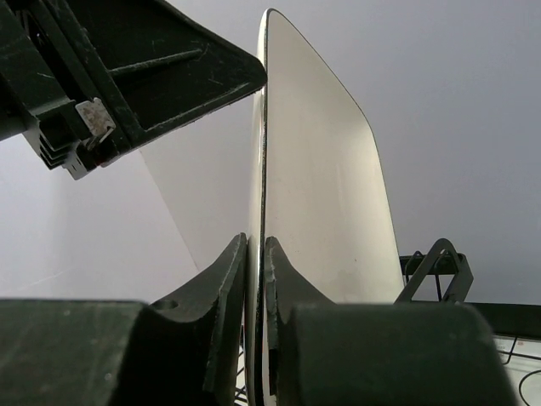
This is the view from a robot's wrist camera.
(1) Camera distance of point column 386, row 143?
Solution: 0.477 m
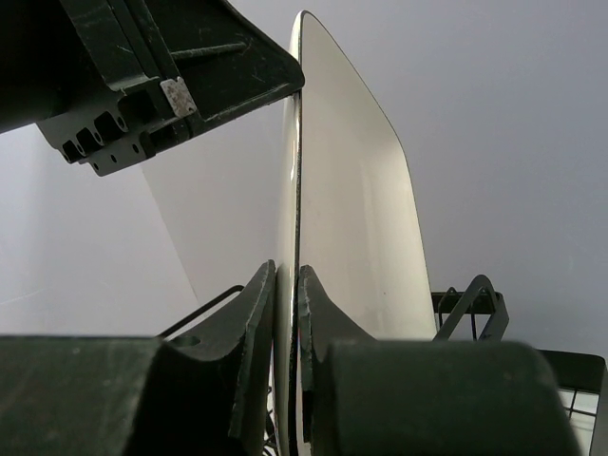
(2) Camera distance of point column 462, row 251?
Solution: 0.495 m
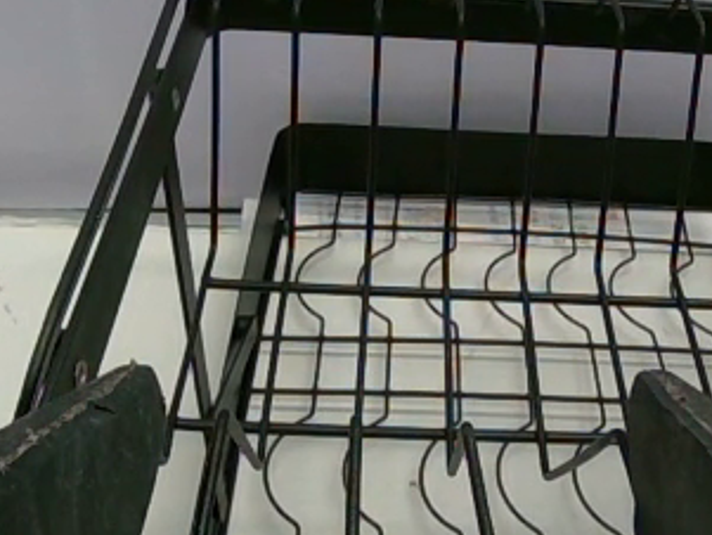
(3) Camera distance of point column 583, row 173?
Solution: 0.554 m
